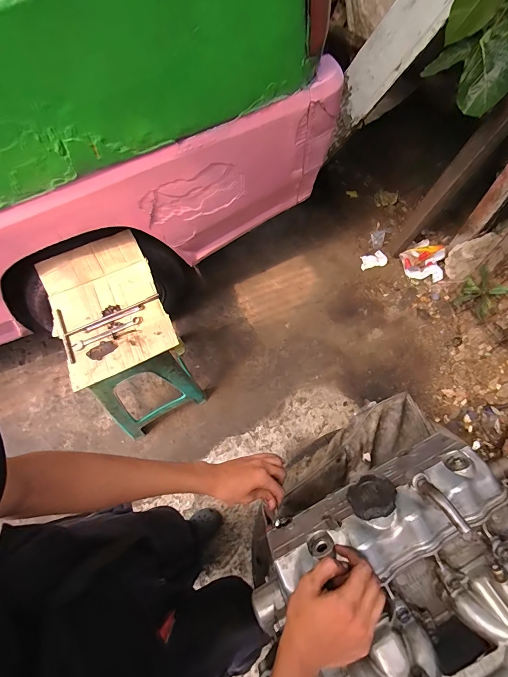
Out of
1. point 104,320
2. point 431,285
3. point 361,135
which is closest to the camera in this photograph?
point 104,320

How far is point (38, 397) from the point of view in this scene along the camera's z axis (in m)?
1.362

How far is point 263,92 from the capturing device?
2.624 feet

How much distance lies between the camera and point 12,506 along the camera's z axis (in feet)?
1.121

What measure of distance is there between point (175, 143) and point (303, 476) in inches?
32.71

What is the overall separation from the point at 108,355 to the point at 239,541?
789 millimetres

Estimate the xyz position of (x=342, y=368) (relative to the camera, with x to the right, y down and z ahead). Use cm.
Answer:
(37.8, 13.0, 138.0)

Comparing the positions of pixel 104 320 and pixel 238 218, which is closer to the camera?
pixel 104 320

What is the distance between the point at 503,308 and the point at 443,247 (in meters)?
0.392

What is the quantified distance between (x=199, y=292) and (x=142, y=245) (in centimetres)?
50.7

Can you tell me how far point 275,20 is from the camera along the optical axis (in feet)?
2.339

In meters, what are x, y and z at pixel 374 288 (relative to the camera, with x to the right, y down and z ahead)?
(0.560, -0.232, 1.505)

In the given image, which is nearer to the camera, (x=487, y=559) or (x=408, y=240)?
(x=487, y=559)

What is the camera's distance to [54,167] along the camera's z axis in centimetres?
73.9

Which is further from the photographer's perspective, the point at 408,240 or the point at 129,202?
the point at 408,240

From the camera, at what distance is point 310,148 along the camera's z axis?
38.93 inches

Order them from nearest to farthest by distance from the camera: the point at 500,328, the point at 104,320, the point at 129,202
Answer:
the point at 129,202
the point at 104,320
the point at 500,328

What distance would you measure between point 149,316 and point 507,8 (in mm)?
1344

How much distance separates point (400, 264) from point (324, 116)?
871mm

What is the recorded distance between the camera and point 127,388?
1.338 metres

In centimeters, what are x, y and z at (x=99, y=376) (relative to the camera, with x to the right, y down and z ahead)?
(-42.5, 10.5, 89.1)

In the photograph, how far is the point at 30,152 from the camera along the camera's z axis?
2.286 ft

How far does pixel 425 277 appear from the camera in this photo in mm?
1473
